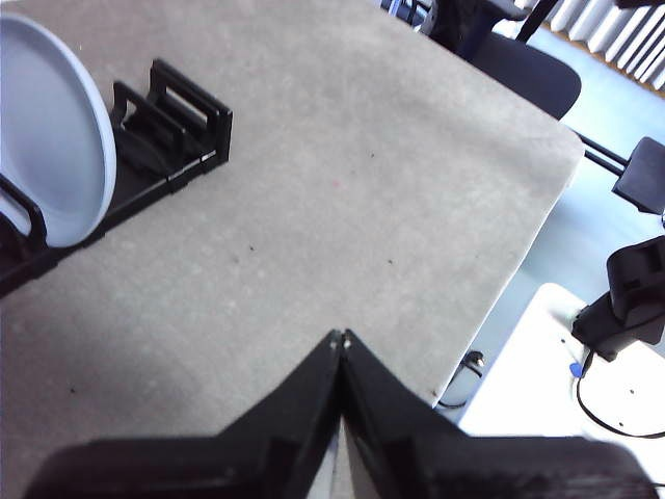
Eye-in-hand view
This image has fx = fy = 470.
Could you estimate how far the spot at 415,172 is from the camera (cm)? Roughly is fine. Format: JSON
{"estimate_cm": 68}
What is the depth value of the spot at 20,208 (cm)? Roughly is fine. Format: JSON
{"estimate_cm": 46}
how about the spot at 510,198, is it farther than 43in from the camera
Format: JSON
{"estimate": false}
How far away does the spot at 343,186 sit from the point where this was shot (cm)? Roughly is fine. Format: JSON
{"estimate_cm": 62}
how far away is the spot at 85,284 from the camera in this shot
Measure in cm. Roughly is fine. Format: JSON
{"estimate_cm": 45}
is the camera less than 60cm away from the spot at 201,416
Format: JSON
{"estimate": true}
